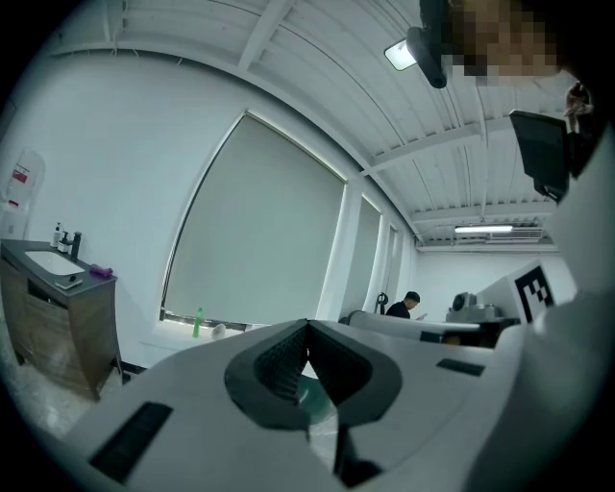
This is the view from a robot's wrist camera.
is the spot at pixel 213,350 nearer to camera compared to the spot at pixel 220,249
Write 1 for yes and 0 for no. 1
From where this photo was taken, how far away is the spot at pixel 265,199, in feet? Digits only. 4.4
Tell which is farther away: the spot at pixel 381,250 or the spot at pixel 232,236. spot at pixel 381,250
Report the point-to-point distance between the spot at pixel 232,236 and the spot at pixel 308,317. Answer in feet. Digits only. 4.1
